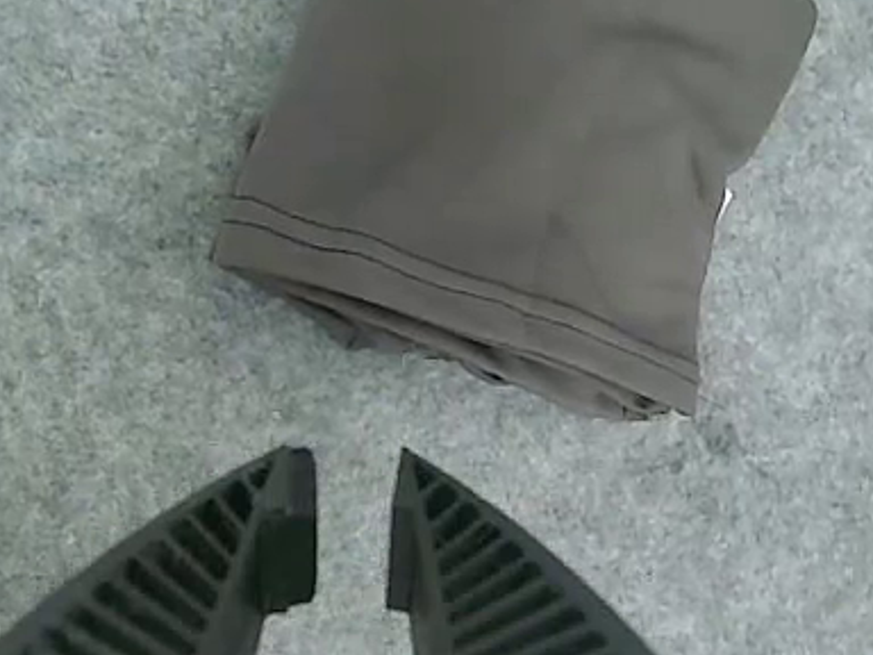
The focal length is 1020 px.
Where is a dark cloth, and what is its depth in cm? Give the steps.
Position in the image: (537, 67)
Opposite edges: (305, 16), (727, 173)
Span in pixels = sqrt((727 - 305)^2 + (173 - 16)^2) = 450 px
Actual span: about 14.0 cm
Depth = focal length * actual span / span in pixels = 1020 * 14.0 / 450 = 31.7 cm
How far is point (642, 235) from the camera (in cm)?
31.7
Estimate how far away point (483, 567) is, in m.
0.110
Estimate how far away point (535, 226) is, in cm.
30.5
